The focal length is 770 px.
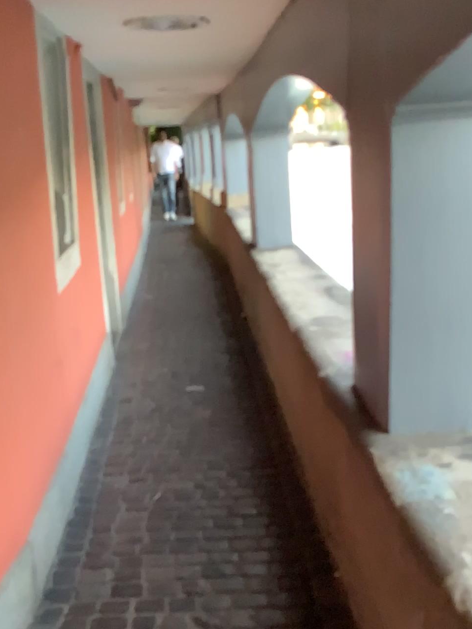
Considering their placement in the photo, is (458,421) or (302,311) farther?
(302,311)

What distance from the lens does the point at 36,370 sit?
8.92 ft

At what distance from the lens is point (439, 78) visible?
179cm

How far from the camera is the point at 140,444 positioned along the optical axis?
376 cm

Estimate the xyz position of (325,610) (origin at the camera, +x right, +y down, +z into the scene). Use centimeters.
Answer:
(28, 91, 234)

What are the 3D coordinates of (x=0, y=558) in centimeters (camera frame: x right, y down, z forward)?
(-67, 69, 213)

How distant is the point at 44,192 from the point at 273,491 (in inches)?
59.9

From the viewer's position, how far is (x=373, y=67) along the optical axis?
2005 mm

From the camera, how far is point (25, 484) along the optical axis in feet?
8.14

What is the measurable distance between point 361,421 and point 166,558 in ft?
3.14

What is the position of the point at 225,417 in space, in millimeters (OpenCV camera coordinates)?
(-56, 554, 4090)

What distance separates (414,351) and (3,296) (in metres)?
1.21

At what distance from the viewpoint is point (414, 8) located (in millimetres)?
1681

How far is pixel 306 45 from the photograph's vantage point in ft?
9.96

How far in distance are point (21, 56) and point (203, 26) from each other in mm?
1246

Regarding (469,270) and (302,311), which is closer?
(469,270)

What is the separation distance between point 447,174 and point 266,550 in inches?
57.0

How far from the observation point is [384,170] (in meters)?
2.04

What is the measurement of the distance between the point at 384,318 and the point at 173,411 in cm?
231

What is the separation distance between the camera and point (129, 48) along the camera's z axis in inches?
170
